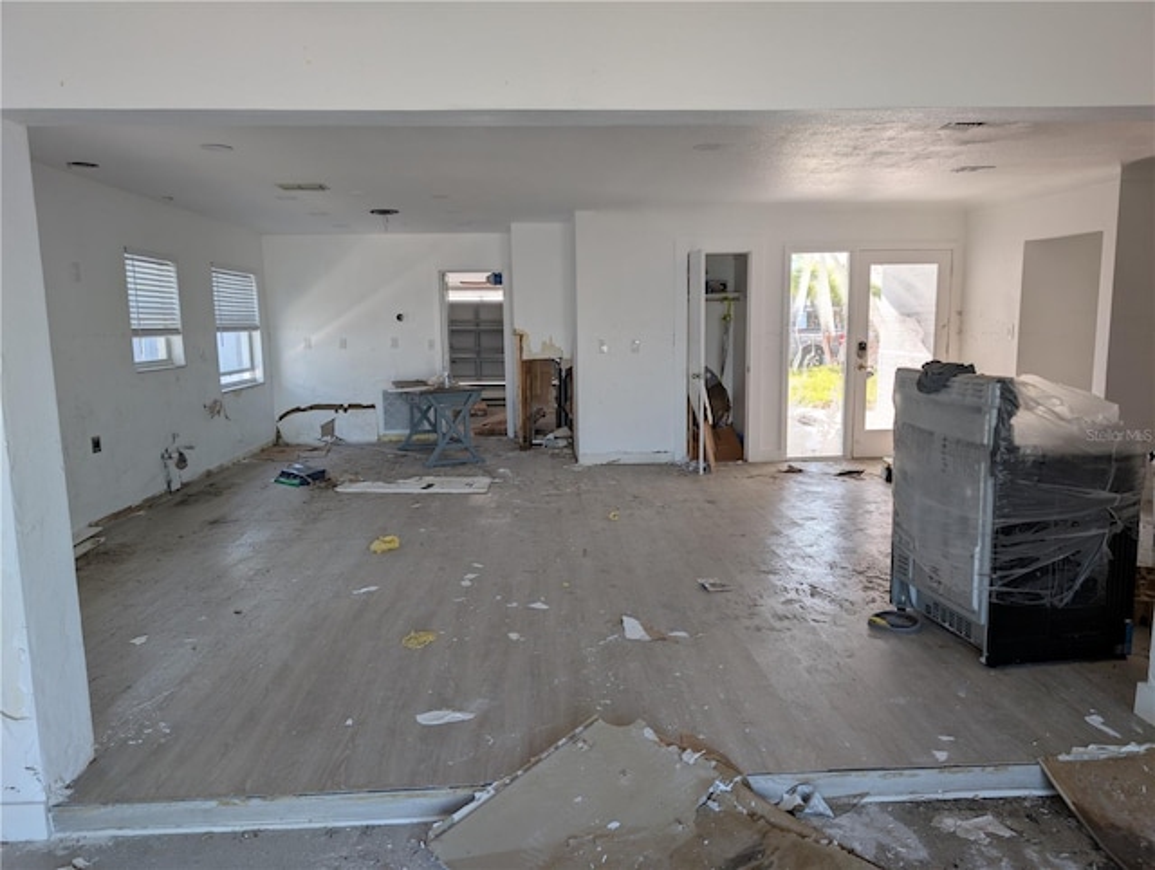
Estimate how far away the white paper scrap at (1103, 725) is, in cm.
256.4
